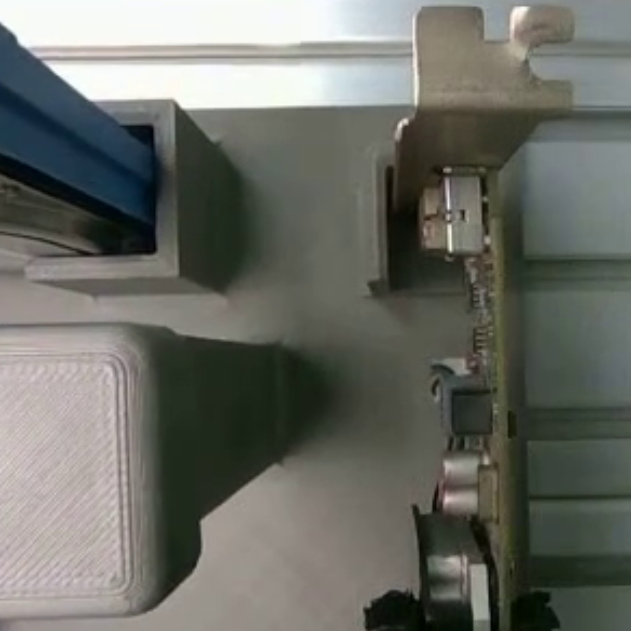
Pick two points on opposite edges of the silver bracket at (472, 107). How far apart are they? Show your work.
True span: about 2.2 cm
Opposite edges: (416, 106), (569, 110)
Apparent span = sqrt((569 - 416)^2 + (110 - 106)^2) = 153 px
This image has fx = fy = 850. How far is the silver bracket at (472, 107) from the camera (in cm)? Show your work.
Distance from the camera = focal length * true span / apparent span = 850 * 2.2 / 153 = 12.2 cm
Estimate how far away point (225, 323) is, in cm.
22.1
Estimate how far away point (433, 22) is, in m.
0.127
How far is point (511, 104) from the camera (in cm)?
12.4
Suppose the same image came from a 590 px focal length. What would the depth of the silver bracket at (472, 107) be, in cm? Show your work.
Distance from the camera = focal length * true span / apparent span = 590 * 2.2 / 153 = 8.5 cm
